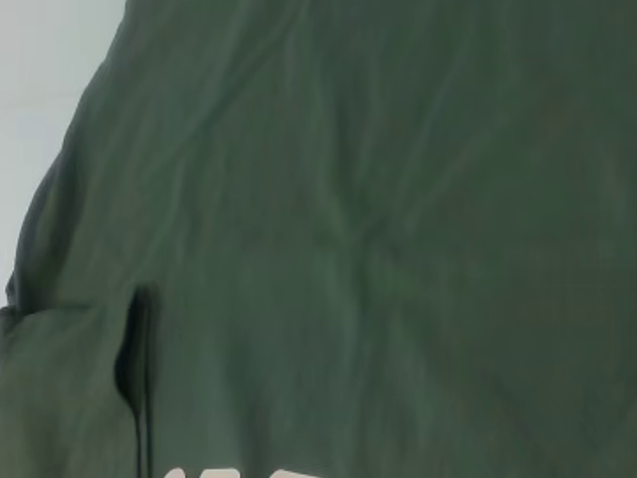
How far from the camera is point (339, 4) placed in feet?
1.696

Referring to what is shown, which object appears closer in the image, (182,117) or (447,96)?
(447,96)

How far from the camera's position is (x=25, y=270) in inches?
22.64

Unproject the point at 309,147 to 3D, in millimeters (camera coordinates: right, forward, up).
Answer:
(-4, 481, 41)

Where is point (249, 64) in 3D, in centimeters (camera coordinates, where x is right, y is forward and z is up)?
(-3.5, 54.4, 8.9)

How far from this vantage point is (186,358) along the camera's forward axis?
1.545 feet

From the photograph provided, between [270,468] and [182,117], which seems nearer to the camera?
[270,468]

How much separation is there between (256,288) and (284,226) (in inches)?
1.18

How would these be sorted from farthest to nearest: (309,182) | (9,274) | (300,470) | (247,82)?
(9,274) > (247,82) > (309,182) > (300,470)

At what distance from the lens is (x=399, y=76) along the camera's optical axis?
46.2 cm

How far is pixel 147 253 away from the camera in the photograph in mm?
526

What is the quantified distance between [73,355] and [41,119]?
0.203 m

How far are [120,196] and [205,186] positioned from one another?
6.6 cm

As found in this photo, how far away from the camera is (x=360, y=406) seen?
15.44 inches

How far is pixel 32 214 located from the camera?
0.597m

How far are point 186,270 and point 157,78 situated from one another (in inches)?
5.76

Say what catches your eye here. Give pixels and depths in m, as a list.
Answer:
- shirt [463,119]: 0.425 m

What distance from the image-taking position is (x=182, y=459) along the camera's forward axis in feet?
1.455
